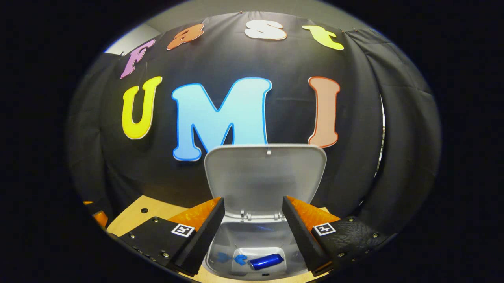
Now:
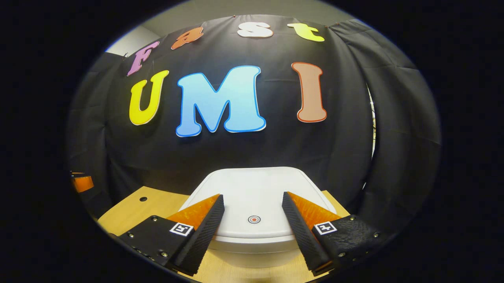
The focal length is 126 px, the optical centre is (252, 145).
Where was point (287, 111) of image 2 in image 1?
[298, 136]
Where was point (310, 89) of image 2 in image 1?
[325, 110]
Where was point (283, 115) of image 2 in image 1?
[294, 142]
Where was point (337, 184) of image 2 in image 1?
[336, 203]
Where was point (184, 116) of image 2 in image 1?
[180, 137]
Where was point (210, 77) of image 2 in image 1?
[211, 90]
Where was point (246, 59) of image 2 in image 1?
[254, 69]
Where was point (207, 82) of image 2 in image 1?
[206, 97]
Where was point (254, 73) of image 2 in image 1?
[264, 89]
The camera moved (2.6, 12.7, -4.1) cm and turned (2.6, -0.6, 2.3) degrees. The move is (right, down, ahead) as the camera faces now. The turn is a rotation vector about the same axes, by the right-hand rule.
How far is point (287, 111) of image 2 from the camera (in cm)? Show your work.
In image 1: (298, 136)
Lens distortion: too large to triangulate
Depth by eye ≈ 45.4 cm
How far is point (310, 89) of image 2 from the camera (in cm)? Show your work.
In image 1: (325, 110)
Lens distortion: too large to triangulate
Depth by eye ≈ 43.9 cm
